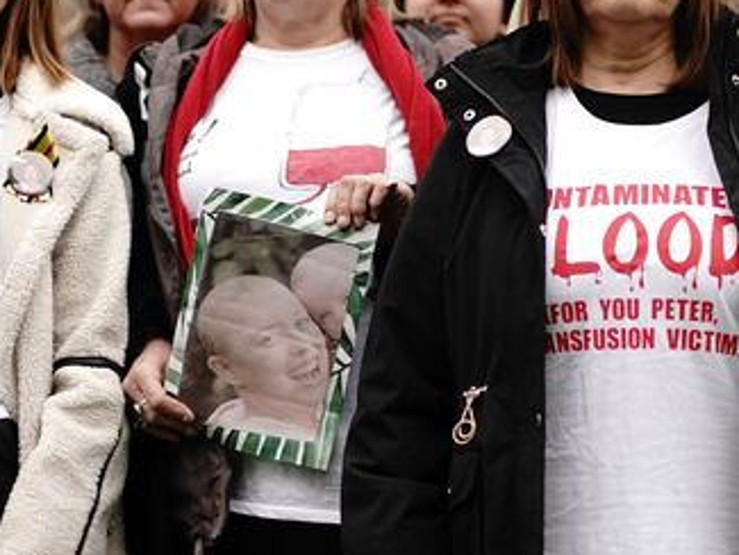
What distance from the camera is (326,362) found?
3.96 meters

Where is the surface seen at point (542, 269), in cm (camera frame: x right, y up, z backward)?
(31, 1, -346)

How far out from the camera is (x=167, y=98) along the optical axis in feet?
14.2

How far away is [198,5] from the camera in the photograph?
589cm

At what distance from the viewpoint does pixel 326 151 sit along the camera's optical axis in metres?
4.07

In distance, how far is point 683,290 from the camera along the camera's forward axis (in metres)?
3.44

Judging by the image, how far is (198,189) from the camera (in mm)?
4111

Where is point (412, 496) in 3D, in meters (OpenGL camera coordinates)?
(0.08, -0.39, -3.49)

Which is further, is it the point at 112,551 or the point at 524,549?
the point at 112,551

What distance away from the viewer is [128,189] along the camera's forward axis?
426 cm

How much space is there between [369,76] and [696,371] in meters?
1.15

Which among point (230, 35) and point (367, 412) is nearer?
point (367, 412)

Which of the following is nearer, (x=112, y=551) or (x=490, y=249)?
(x=490, y=249)

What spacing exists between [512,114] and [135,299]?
3.53 ft

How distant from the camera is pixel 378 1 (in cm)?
437

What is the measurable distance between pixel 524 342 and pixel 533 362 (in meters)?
0.04

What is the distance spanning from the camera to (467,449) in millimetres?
3464

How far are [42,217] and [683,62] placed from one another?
136 cm

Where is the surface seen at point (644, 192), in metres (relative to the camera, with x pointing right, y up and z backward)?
(0.50, 0.16, -3.53)

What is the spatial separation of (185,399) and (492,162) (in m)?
0.87

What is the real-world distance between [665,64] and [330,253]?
77 cm
